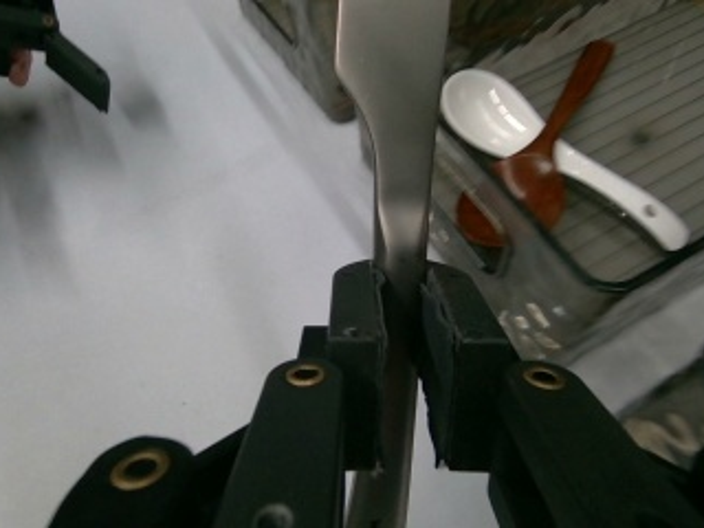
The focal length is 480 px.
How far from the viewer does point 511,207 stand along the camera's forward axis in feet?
0.482

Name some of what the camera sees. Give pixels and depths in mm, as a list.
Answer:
- white spoon (498,117): 245 mm
- flat metal handle (397,141): 88 mm
- brown spoon (544,155): 224 mm

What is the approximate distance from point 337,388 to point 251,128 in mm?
249

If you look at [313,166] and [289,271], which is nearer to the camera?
[289,271]

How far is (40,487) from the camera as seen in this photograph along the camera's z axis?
18.9cm

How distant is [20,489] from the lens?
0.623 ft

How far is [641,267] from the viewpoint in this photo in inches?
8.39

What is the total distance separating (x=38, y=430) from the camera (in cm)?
20.1

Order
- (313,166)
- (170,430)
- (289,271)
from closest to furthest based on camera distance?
(170,430), (289,271), (313,166)

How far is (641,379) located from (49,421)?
245 mm

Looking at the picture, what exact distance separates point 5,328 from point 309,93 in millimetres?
209

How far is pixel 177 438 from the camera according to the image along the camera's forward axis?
0.194m

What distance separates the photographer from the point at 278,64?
0.317 m

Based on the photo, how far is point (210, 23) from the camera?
13.83 inches

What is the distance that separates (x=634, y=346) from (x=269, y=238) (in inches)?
6.70

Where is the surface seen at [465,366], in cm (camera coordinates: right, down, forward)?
(1.7, 1.5, 7.2)

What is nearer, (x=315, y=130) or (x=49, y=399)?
(x=49, y=399)

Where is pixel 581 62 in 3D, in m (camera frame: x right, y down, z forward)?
(0.132, -0.116, 0.274)
